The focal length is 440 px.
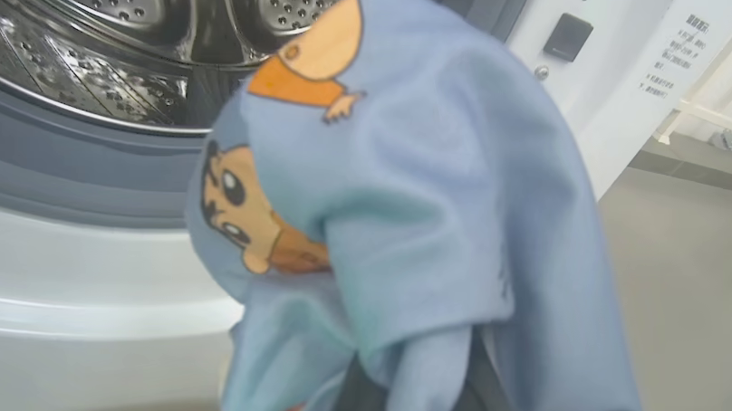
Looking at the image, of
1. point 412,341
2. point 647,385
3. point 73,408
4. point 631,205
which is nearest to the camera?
point 412,341

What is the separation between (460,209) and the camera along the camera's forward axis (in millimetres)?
72

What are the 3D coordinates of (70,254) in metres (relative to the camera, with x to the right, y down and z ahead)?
(-0.164, 0.028, 0.269)

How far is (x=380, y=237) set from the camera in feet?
0.236

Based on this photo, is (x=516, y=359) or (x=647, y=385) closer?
(x=516, y=359)

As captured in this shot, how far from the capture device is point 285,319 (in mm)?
87

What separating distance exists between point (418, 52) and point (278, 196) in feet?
0.114

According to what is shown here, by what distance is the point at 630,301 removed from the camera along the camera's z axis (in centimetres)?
85.8

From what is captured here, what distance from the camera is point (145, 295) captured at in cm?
29.9

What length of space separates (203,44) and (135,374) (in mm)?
385

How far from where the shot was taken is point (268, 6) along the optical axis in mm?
553

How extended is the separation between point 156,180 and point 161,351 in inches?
5.03

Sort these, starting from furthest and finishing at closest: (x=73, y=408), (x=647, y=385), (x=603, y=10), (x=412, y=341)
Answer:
(x=647, y=385), (x=73, y=408), (x=603, y=10), (x=412, y=341)

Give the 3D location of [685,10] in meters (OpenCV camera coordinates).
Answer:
(0.168, -0.105, 0.217)

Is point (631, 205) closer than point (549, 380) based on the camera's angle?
No

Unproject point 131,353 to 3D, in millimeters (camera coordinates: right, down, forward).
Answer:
(-154, 99, 310)

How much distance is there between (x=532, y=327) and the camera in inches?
3.17

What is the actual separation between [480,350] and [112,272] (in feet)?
0.887

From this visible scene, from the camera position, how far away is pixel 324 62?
0.260ft

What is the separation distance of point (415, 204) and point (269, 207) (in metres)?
0.029

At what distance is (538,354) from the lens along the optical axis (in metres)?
0.078

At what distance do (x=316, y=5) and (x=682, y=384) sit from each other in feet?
2.854
